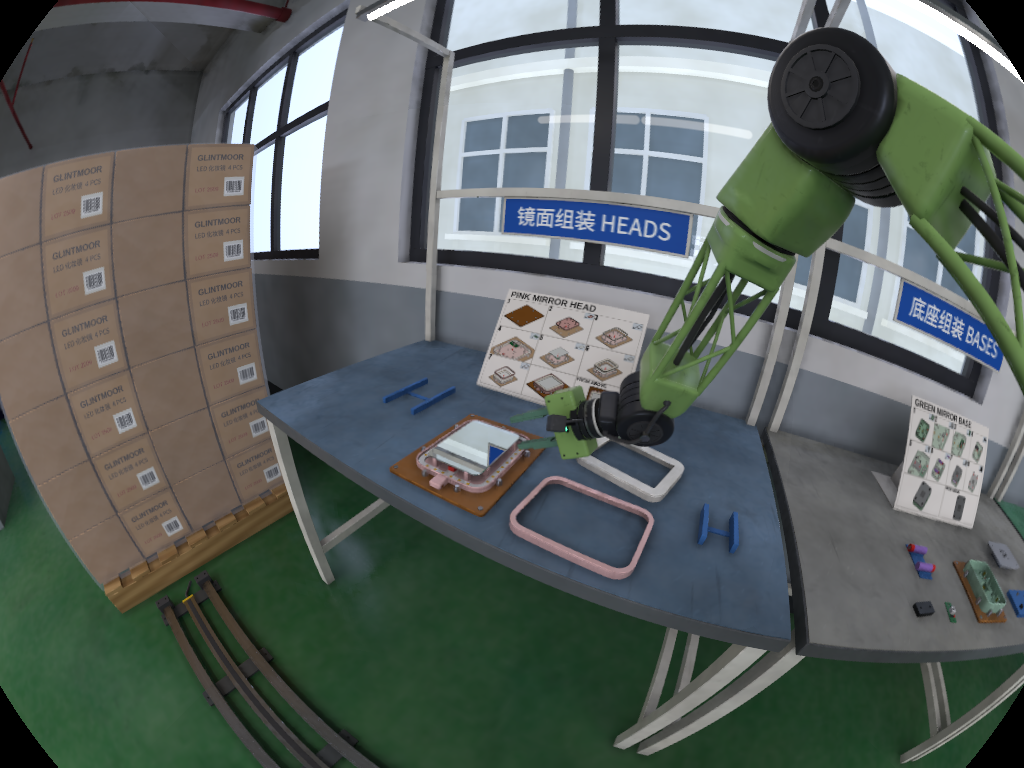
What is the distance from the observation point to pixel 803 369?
81.6 cm

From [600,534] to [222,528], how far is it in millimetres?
1546

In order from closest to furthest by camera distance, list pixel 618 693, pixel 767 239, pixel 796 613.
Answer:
pixel 767 239 < pixel 796 613 < pixel 618 693

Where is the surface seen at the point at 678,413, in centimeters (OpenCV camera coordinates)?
(22.4, 4.0, 44.6)

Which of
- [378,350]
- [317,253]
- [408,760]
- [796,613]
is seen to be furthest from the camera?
[317,253]

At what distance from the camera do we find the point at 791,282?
28.83 inches

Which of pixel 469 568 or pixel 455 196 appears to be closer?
pixel 455 196

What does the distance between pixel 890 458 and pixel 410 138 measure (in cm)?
219.6

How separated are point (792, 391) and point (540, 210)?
96.2 centimetres

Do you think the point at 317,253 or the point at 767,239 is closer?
the point at 767,239

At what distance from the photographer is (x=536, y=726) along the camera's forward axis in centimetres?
71.9

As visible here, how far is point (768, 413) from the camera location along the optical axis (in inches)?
35.76

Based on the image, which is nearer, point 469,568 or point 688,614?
point 688,614

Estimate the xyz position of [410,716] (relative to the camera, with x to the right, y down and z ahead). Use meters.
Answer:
(-0.303, 0.994, 0.711)

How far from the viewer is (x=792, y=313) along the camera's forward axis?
2.760ft

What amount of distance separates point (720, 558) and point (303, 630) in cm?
130.7

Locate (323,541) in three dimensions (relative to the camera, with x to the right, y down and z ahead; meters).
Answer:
(-0.692, 0.578, 1.102)

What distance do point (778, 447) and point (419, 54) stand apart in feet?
6.524

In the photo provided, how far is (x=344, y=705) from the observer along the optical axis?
694mm

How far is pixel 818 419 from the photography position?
82.3 cm

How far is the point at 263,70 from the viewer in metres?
1.606

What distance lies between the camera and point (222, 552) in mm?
1094

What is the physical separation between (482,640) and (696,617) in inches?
36.58
